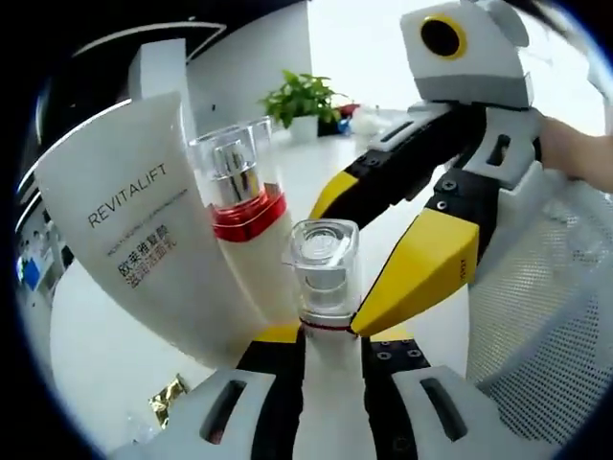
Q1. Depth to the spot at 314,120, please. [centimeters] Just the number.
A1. 83.9

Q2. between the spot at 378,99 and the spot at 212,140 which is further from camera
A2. spot at 378,99

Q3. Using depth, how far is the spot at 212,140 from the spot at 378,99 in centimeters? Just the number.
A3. 228.2

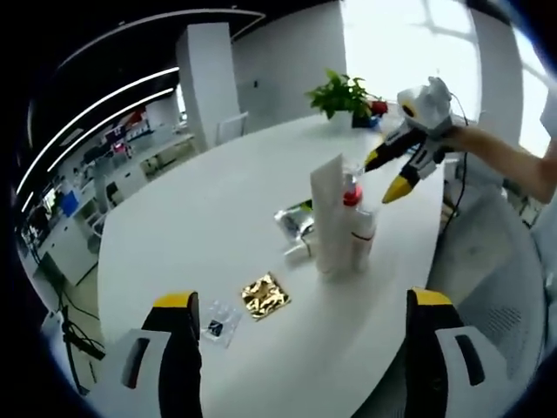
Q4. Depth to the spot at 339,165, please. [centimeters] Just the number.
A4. 18.8

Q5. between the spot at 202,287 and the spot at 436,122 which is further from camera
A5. spot at 202,287

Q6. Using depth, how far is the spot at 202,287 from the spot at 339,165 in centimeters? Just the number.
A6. 29.7

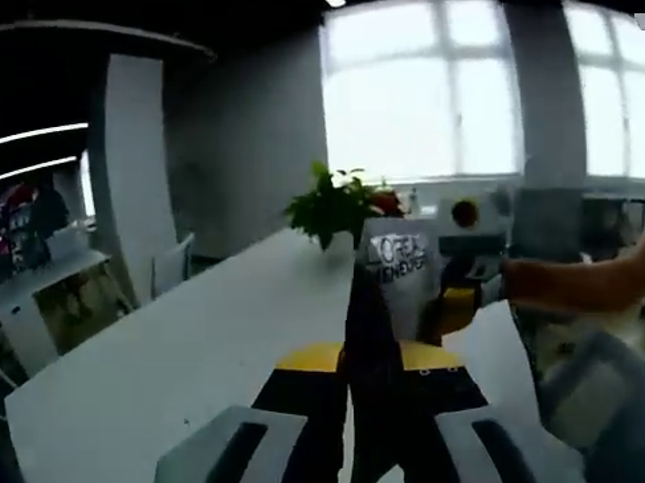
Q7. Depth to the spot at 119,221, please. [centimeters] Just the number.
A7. 197.3

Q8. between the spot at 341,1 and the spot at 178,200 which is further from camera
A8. spot at 178,200

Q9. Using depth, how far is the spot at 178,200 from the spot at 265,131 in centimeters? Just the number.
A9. 151.2

